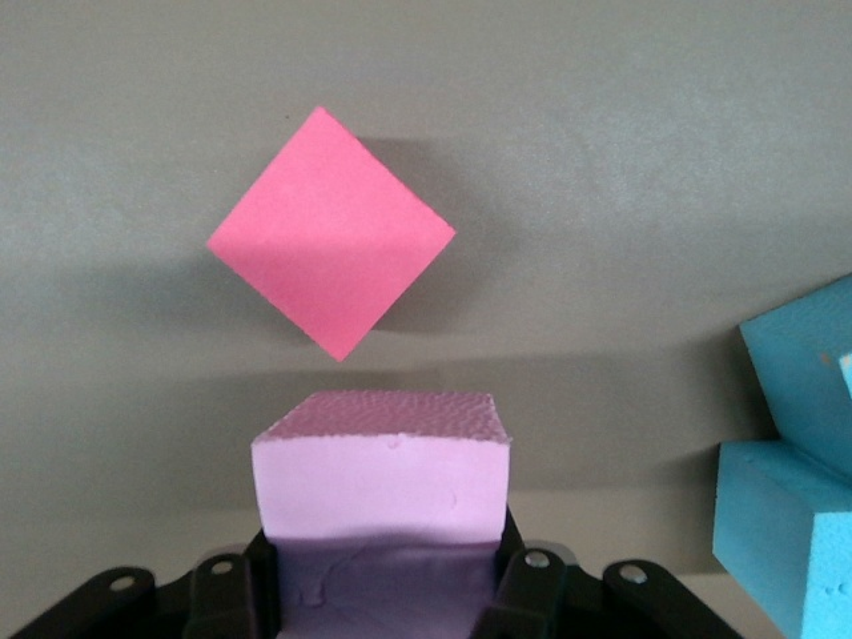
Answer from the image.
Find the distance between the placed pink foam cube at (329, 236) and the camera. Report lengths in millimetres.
About 166 mm from the camera.

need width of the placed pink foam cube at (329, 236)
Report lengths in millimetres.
58 mm wide.

